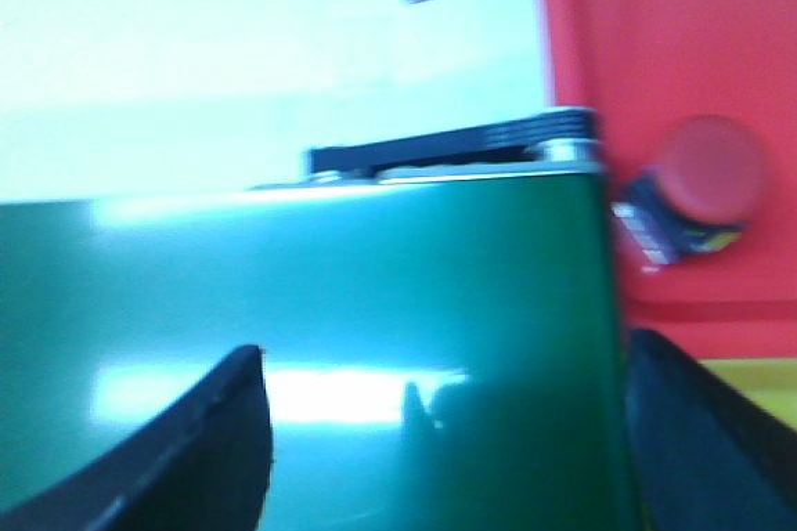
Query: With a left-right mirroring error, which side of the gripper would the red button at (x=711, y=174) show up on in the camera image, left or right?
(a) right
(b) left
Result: (b)
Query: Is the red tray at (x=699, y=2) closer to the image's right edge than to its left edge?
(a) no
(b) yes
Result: (b)
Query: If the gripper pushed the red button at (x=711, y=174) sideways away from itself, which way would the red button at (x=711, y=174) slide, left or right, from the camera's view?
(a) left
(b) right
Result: (b)
